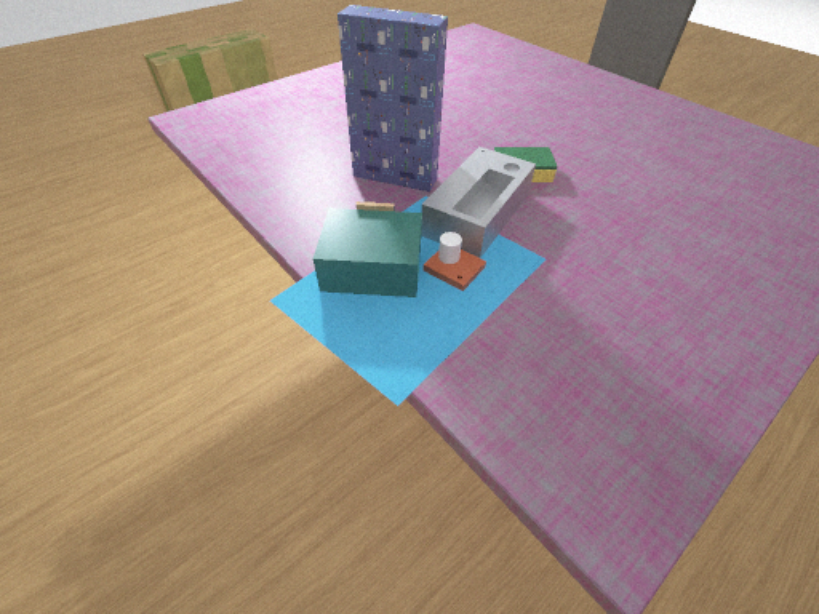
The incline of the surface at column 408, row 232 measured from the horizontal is 0°.
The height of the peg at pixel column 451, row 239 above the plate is 1.3 inches.
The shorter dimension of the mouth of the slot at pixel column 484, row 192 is 1.7 inches.
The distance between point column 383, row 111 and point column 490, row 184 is 7.9 inches.
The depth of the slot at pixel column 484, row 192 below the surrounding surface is 1.0 inches.
